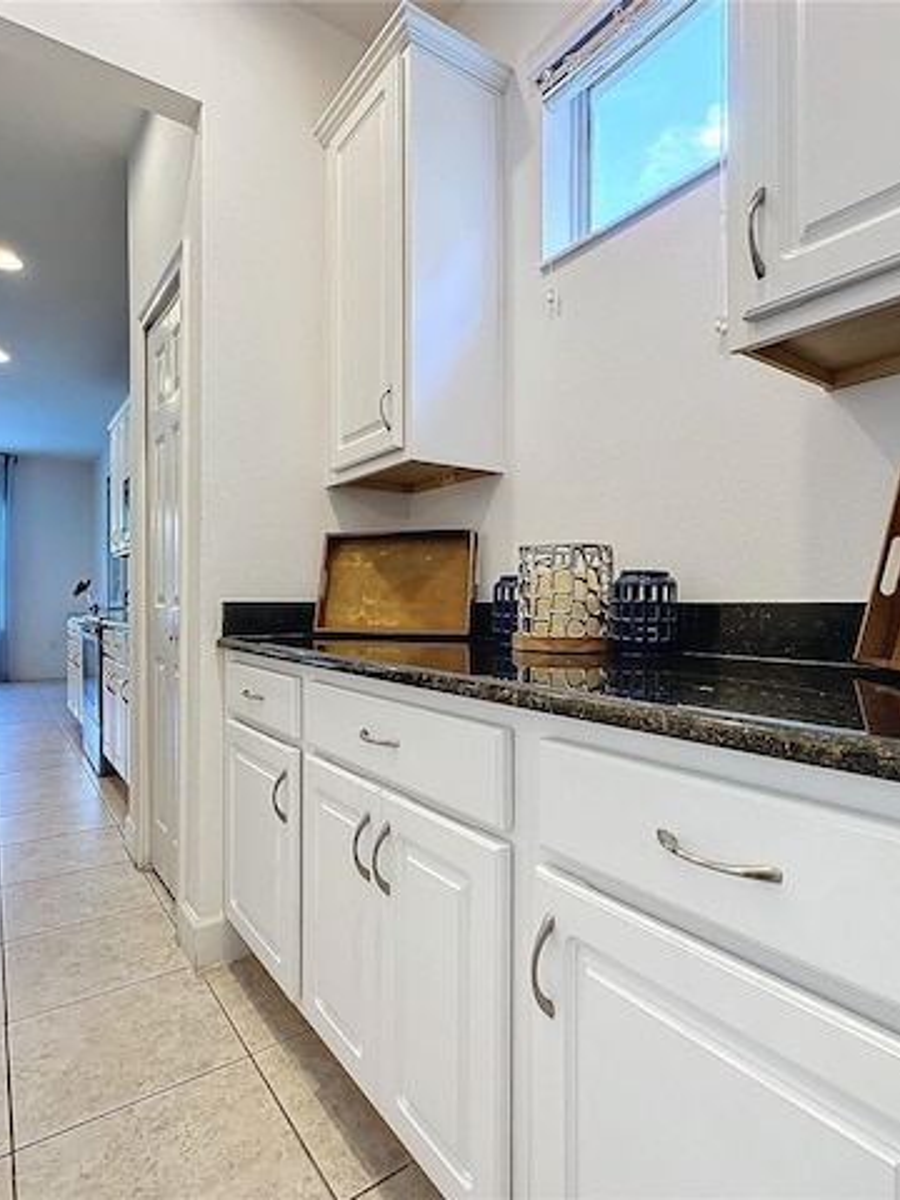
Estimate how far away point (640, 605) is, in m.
1.317
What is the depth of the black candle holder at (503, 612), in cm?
163.9
